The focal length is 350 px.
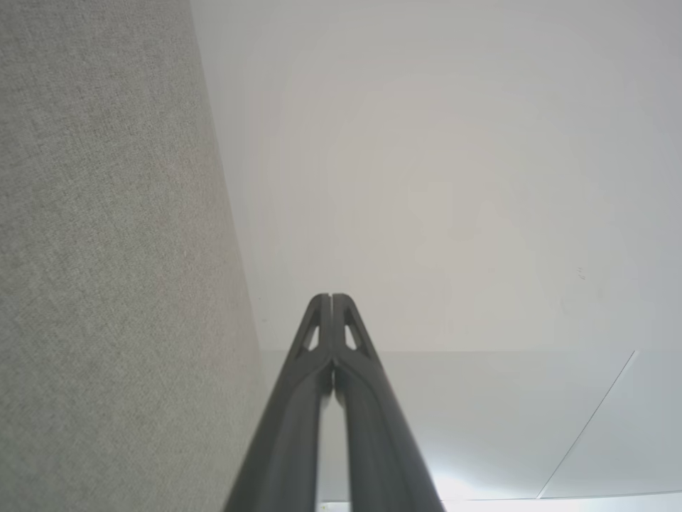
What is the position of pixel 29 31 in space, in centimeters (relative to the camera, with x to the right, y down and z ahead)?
(-13.3, -9.5, 13.6)

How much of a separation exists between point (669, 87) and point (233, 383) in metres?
0.60

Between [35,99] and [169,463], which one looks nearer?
[35,99]

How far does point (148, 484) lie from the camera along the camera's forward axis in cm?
21.0

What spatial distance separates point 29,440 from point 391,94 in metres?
0.44

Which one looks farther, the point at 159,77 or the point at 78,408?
the point at 159,77

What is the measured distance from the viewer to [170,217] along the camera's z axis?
250 mm

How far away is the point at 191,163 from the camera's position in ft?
0.95

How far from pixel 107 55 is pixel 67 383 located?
17.5 cm

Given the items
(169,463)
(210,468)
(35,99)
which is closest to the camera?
(35,99)

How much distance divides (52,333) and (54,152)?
0.269 feet

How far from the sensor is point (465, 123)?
16.96 inches

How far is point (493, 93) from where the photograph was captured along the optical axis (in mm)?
414

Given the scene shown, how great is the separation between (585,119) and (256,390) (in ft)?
1.77

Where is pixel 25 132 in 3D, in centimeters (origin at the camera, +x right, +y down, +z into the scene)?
(-13.2, -5.1, 13.7)

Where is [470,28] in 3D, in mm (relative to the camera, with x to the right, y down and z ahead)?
(152, -266, 396)

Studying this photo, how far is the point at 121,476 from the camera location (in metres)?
0.19

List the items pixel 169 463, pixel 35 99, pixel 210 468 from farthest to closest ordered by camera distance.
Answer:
pixel 210 468
pixel 169 463
pixel 35 99

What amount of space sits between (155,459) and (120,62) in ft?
0.81

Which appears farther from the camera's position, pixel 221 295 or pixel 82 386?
pixel 221 295

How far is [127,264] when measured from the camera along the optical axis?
0.654 feet

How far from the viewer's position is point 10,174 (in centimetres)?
13.1

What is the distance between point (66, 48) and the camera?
0.515 feet
